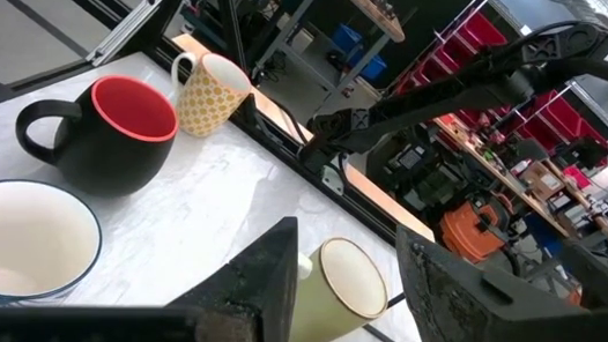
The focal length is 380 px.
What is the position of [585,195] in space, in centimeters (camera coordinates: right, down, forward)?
(255.7, 22.5, 336.5)

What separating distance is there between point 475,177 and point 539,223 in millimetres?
868

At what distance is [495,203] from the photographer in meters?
2.980

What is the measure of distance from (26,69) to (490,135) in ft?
10.926

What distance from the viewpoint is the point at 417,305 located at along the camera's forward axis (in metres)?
0.088

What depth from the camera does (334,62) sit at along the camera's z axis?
3.235 meters

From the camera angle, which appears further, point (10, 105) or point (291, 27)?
point (291, 27)

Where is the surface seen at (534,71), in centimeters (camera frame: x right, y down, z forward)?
(28.4, -12.3, 45.6)

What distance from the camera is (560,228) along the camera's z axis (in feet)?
10.429

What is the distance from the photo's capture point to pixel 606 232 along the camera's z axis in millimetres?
3049

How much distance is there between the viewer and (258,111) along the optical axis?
0.741 metres

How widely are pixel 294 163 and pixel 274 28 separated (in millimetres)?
2326

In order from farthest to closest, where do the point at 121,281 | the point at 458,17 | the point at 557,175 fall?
the point at 458,17, the point at 557,175, the point at 121,281

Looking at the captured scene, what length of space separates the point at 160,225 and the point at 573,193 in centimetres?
397.5

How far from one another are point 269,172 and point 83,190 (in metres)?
0.312

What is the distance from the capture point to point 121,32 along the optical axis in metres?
0.553

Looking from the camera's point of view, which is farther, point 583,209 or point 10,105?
point 583,209

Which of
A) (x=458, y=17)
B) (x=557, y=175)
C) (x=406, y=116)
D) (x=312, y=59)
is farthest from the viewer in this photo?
(x=458, y=17)

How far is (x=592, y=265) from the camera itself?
0.305 metres

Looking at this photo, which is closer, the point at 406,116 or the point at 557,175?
the point at 406,116

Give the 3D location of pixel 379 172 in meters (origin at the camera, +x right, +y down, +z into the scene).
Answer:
(0.611, 0.013, 3.034)

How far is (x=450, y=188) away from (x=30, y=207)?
315.6 centimetres

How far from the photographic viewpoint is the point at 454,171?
2.954m
